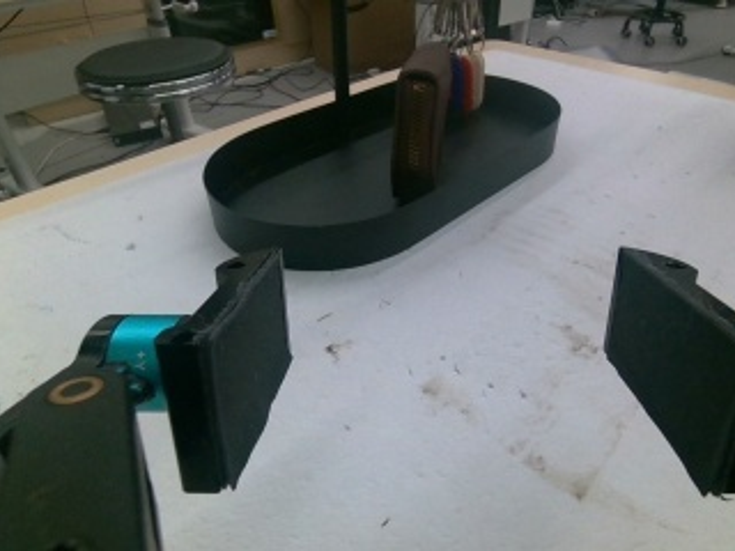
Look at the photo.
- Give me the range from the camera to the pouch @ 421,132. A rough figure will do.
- about 28 centimetres
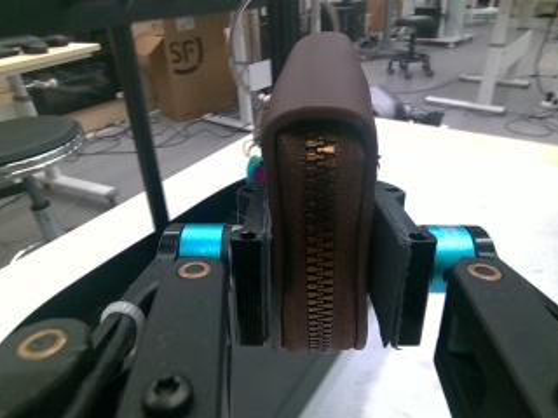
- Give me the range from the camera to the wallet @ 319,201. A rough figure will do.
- about 8 centimetres
